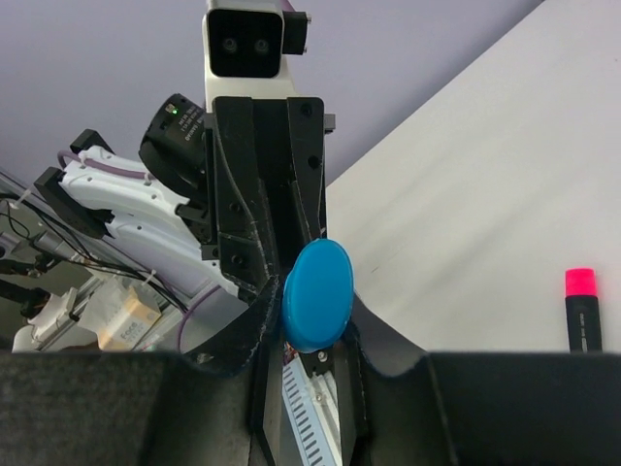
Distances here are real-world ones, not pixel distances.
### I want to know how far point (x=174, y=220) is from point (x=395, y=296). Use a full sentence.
Measured in 3D, the distance from point (x=174, y=220) to point (x=395, y=296) is 31.1 cm.

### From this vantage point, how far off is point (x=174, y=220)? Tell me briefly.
Point (x=174, y=220) is at a depth of 38.8 cm.

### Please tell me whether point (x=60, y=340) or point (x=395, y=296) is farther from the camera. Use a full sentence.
Given point (x=60, y=340) and point (x=395, y=296), the farther one from the lens is point (x=60, y=340).

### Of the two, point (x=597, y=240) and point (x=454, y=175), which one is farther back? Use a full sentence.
Checking point (x=597, y=240) against point (x=454, y=175), the farther from the camera turns out to be point (x=454, y=175).

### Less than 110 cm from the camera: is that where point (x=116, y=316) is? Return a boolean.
true

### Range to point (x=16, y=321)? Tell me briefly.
Looking through the camera, point (x=16, y=321) is about 216.0 cm away.

